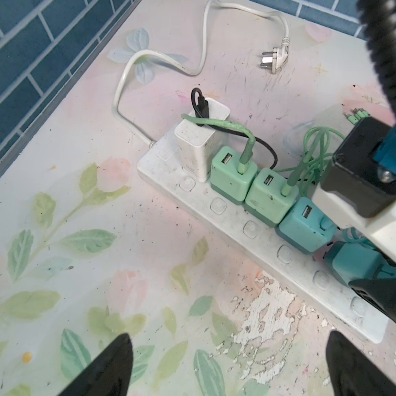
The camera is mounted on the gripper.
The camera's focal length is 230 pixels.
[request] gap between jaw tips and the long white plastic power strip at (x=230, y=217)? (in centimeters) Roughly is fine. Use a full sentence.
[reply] The long white plastic power strip at (x=230, y=217) is located 17 cm from the end effector's fingertips.
